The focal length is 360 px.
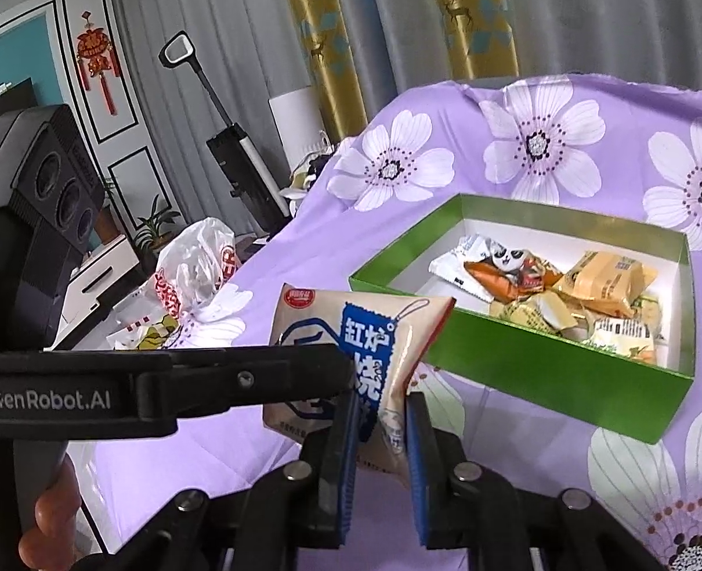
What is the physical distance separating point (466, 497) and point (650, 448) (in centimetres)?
20.2

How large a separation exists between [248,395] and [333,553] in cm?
15.4

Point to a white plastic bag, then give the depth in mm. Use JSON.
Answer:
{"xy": [197, 270], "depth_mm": 822}

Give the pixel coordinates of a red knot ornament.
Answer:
[98, 64]

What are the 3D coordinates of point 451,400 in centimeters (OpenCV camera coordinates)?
(7.6, 8.7, 25.4)

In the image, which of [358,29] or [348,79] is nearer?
[358,29]

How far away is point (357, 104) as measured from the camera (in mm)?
1143

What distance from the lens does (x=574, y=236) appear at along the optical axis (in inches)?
12.58

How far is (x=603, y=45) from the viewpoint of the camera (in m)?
0.575

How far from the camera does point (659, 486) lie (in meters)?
0.131

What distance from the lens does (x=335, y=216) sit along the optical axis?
60.5 centimetres

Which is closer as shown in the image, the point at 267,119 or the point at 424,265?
the point at 424,265

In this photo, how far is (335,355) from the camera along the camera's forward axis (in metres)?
0.117

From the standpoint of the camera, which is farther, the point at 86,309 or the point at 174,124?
the point at 174,124

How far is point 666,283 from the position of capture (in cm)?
25.7

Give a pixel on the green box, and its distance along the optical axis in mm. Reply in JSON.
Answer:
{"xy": [534, 369], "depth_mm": 206}

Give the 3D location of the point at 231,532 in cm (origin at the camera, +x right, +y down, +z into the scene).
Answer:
(-2.8, 5.3, 6.1)

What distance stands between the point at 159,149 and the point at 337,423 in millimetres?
2499

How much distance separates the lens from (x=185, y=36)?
99.4 centimetres

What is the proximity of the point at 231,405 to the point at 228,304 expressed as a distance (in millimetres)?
400
